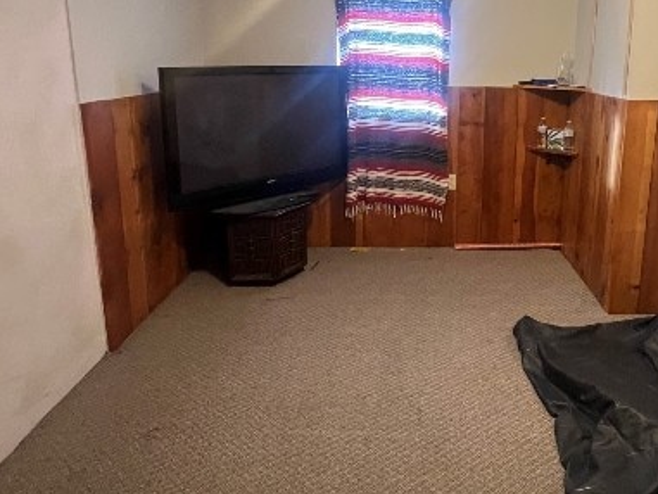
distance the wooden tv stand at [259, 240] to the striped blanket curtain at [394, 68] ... 1.14m
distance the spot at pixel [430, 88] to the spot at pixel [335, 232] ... 0.97m
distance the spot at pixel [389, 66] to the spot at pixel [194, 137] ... 1.12m
